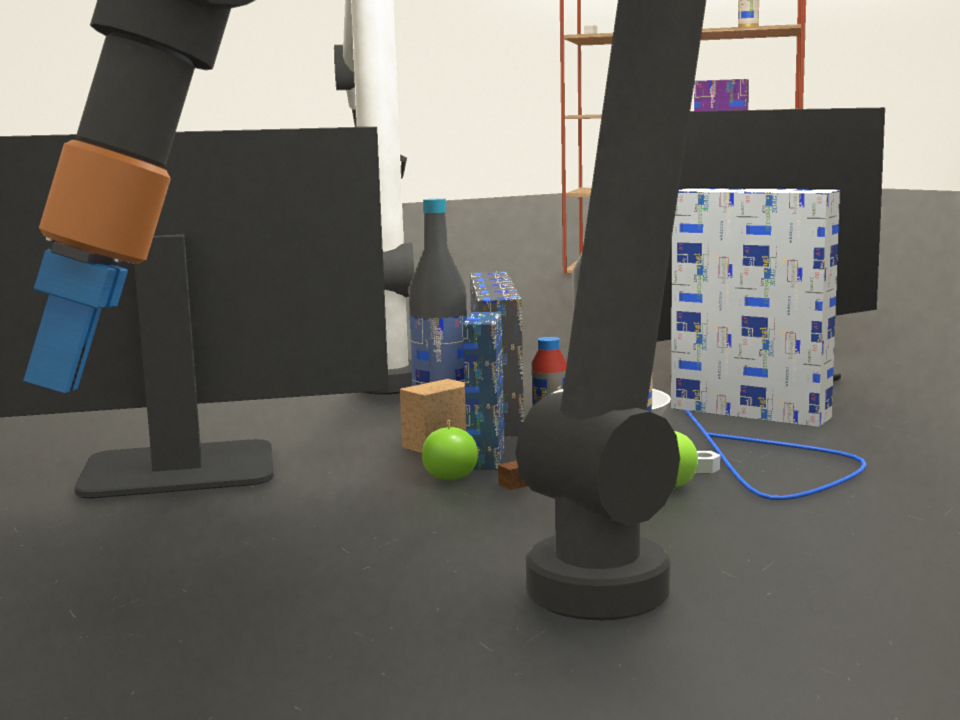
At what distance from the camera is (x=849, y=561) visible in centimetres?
102.8

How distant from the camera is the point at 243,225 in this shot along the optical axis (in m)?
1.320

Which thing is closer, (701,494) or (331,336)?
(701,494)

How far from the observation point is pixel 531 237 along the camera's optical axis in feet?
13.572

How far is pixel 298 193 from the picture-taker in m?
1.326

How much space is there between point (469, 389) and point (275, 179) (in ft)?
1.078

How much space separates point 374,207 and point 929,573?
0.721 meters

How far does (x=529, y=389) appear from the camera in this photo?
5.699 ft

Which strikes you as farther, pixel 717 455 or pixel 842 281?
pixel 842 281

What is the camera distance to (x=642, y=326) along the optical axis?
0.913 m

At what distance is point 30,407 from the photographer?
4.305ft

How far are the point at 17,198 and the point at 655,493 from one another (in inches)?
31.11

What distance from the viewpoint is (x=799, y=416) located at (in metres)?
1.492

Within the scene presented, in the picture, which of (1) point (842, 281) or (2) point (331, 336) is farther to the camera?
(1) point (842, 281)

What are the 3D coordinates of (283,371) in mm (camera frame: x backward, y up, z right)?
(-1361, -14, -233)

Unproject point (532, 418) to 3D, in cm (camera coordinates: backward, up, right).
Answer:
(-95.8, -4.9, 4.4)
